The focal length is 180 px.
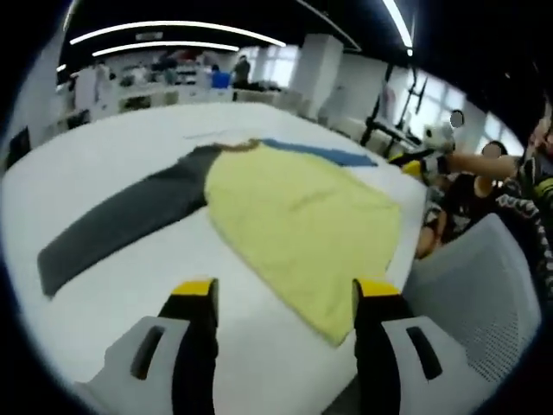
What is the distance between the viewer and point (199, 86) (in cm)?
210.6

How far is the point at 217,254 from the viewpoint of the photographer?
0.19m

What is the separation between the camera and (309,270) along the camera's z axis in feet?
0.66

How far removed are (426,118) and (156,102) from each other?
6092 millimetres

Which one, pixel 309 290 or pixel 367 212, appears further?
pixel 367 212

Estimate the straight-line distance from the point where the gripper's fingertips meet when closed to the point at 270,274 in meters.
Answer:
0.07

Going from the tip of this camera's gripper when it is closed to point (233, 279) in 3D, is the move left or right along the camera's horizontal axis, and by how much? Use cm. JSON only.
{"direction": "left", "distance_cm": 4.8}

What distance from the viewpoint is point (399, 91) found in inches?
122.18

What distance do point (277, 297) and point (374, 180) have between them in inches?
17.48

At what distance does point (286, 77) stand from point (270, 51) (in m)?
1.30

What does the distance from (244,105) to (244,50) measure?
593.8cm

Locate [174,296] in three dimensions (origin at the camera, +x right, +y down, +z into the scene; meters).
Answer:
(-0.059, 0.051, 0.077)

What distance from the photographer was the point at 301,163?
0.42 meters

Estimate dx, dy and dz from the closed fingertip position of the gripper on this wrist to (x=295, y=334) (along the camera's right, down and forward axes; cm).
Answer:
(1.2, 6.8, 1.2)

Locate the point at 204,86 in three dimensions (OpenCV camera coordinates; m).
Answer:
(-1.197, -1.748, 2.163)

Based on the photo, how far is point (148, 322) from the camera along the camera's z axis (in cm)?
5.2

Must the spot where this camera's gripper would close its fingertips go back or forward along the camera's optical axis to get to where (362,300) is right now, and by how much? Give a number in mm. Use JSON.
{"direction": "back", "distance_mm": 43}

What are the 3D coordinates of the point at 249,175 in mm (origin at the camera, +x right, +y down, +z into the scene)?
(-63, -50, 324)

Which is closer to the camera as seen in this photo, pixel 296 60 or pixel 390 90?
pixel 390 90

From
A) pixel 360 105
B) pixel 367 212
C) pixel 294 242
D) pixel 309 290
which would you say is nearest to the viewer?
pixel 309 290

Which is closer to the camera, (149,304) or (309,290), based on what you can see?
(149,304)

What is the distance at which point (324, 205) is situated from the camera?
312 mm

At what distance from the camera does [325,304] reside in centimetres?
16.7

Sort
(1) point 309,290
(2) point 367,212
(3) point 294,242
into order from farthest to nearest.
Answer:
1. (2) point 367,212
2. (3) point 294,242
3. (1) point 309,290

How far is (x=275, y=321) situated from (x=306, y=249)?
3.98 inches

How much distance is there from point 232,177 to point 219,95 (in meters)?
2.33

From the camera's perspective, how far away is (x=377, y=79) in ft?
10.85
